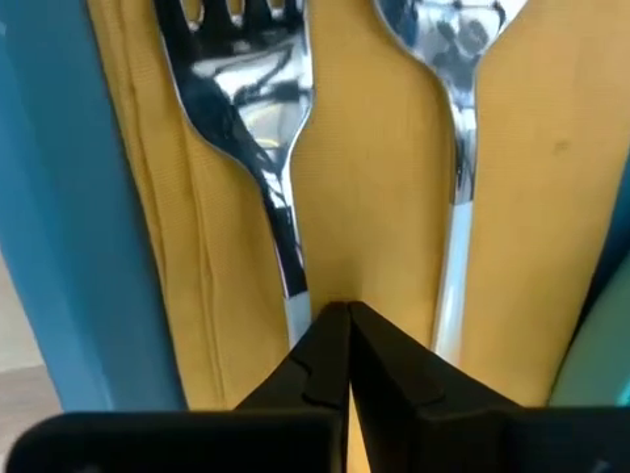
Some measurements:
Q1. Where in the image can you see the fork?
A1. 240,107

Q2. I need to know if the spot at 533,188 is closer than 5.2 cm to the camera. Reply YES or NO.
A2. NO

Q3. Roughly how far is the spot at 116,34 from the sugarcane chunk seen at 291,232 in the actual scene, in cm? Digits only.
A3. Can't see any sugarcane chunk

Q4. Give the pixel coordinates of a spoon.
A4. 456,79

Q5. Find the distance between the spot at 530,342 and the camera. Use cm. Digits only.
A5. 13.4

